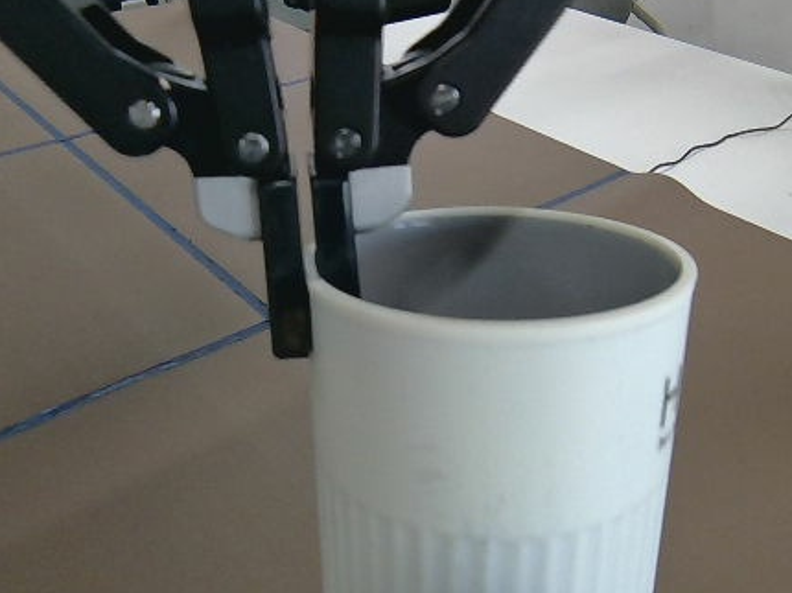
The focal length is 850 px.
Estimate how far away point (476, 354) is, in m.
0.144
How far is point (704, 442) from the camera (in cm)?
51.2
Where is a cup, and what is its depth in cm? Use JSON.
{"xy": [496, 383], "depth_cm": 14.6}
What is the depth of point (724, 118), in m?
1.210
